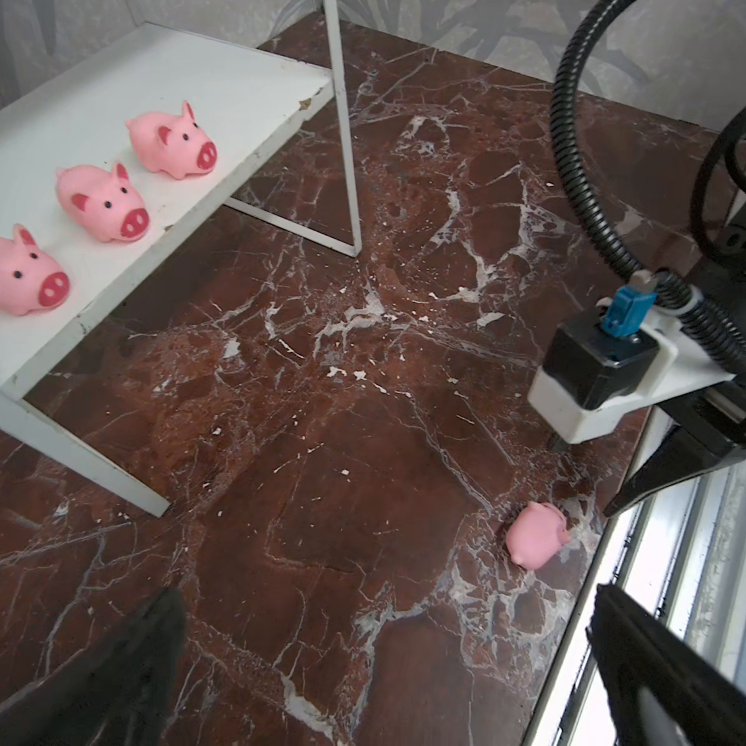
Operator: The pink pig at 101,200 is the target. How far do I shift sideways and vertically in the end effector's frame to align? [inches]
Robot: Shift 5.5 in to the left and 2.6 in up.
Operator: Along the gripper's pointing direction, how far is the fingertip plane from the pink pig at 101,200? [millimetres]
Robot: Approx. 163 mm.
